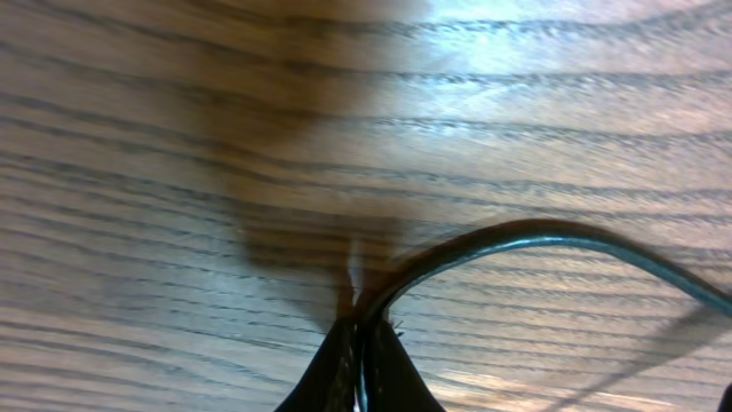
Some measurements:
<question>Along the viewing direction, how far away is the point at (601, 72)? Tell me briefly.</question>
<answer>The depth is 7.0 cm.</answer>
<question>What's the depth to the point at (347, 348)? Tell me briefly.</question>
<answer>Depth: 7.6 cm.</answer>
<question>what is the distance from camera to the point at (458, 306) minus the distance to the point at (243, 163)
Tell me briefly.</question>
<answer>2.2 cm behind.</answer>
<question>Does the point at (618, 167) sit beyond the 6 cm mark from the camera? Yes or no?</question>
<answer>yes</answer>
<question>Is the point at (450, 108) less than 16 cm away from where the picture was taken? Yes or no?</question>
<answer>yes</answer>
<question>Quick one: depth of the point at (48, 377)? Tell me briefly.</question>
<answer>Roughly 9.7 cm.</answer>
